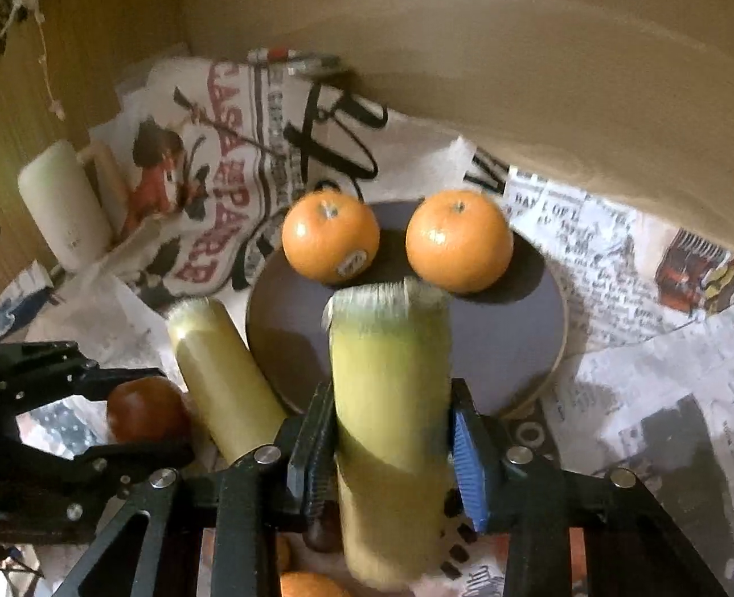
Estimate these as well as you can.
**Please verify whether the lens is less than 0.2 meters from the banana at (391, 382).**
Yes.

**Please verify whether the lens is less than 0.1 meters from the plate at (513, 342).**
No.

**Please verify whether the lens is less than 0.1 meters from the spot at pixel (457, 62).**
No.

**Please verify whether the lens is less than 0.5 meters from the spot at pixel (263, 180).**
Yes.

